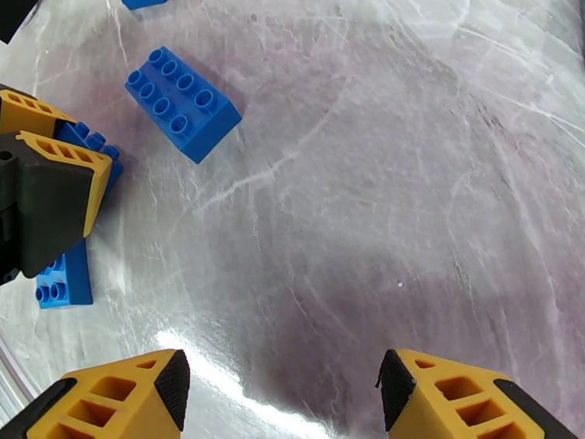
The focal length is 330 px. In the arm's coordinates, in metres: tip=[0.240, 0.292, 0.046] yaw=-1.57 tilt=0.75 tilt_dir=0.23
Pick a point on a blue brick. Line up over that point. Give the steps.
Blue brick: at (190, 110)
Where the gripper would land: (306, 344)
Gap right in the image ≈ -0.049 m
Gap up in the image ≈ 0.102 m
Image right, in the arm's axes = (cos(yaw), sin(yaw)) = (cos(-1.57), sin(-1.57)) = (0.001, -1.000)
Image up, in the arm's axes = (-sin(yaw), cos(yaw)) = (1.000, 0.001)
Move = gap right × image right + gap up × image up = -0.049 × (0.001, -1.000) + 0.102 × (1.000, 0.001) = (0.102, 0.049) m
New position = tip + move = (0.240, 0.292) + (0.102, 0.049) = (0.342, 0.341) m
Length of the move = √(0.102² + 0.049²) = 0.113 m
Lined up already (within 0.02 m)? 0.113 ≥ 0.02, so no
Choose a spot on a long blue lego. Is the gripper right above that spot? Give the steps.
Long blue lego: at (64, 286)
Where the gripper would land: (306, 344)
Gap right in the image ≈ -0.124 m
Gap up in the image ≈ 0.017 m
Image right, in the arm's axes = (cos(yaw), sin(yaw)) = (cos(-1.57), sin(-1.57)) = (0.001, -1.000)
Image up, in the arm's axes = (-sin(yaw), cos(yaw)) = (1.000, 0.001)
Move = gap right × image right + gap up × image up = -0.124 × (0.001, -1.000) + 0.017 × (1.000, 0.001) = (0.017, 0.124) m
New position = tip + move = (0.240, 0.292) + (0.017, 0.124) = (0.257, 0.416) m
Length of the move = √(0.017² + 0.124²) = 0.125 m
Lined up (within 0.02 m)? 0.125 ≥ 0.02, so no
